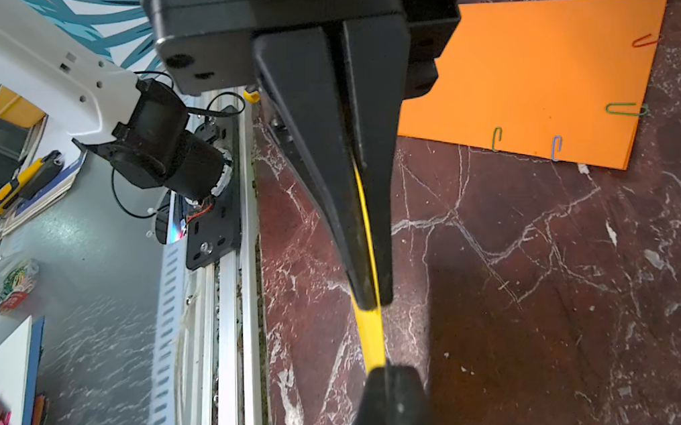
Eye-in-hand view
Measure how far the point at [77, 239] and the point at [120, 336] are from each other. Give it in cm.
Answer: approximately 21.6 cm
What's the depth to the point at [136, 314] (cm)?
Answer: approximately 56.5 cm
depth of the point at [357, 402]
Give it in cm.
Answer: approximately 36.5 cm
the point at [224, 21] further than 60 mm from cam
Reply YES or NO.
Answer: YES
